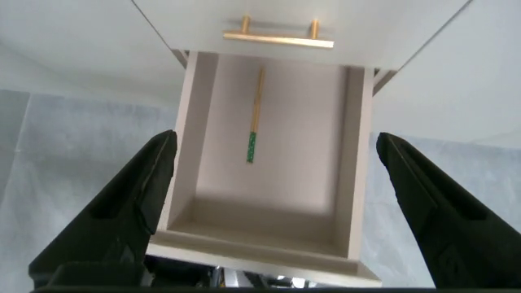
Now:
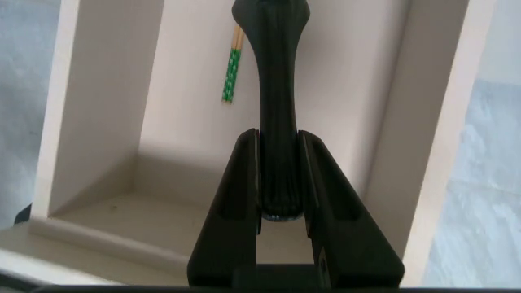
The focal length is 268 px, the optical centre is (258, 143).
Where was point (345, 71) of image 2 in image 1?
[317, 140]
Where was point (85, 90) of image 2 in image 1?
[179, 161]
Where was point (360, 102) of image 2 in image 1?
[327, 158]
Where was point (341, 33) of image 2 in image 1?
[312, 120]
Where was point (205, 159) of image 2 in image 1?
[238, 198]
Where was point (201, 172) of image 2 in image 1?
[235, 207]
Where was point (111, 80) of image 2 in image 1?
[187, 154]
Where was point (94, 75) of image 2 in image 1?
[183, 153]
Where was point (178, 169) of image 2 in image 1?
[220, 206]
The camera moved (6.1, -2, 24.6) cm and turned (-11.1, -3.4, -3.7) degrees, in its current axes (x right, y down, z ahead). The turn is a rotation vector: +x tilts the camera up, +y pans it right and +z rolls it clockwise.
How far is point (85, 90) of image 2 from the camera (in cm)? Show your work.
Same point in image 1: (179, 161)
Lens distortion: small
Without the rotation = (179, 161) rotated by (11.1, 3.4, 3.7) degrees = (196, 104)
Shift in x = 196 - 85 = 111 px
Pixels from centre = 196 - 258 = -62 px
Depth = (focal length * move right - pixels from centre * move ahead) / shift = (268 * 6.1 - (-62) * 24.6) / 111 = (1634.8 - (-1525.2)) / 111 = 3160 / 111 = 28.5 cm
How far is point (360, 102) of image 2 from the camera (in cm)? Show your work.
Same point in image 1: (327, 158)
Lens distortion: small
Without the rotation = (327, 158) rotated by (11.1, 3.4, 3.7) degrees = (345, 111)
Shift in x = 345 - 360 = -15 px
Pixels from centre = 345 - 258 = 87 px
Depth = (focal length * move right - pixels from centre * move ahead) / shift = (268 * 6.1 - 87 * 24.6) / (-15) = (1634.8 - 2140.2) / (-15) = -505.4 / (-15) = 33.7 cm
